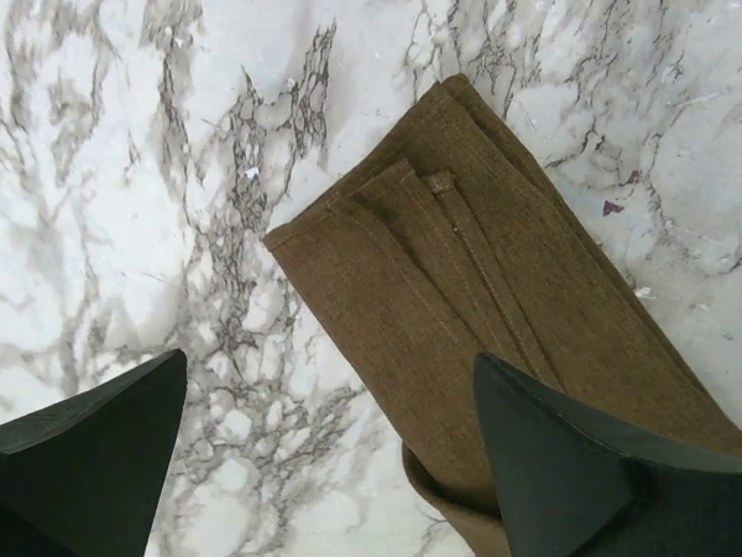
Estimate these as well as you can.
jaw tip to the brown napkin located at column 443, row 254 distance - 0.122 m
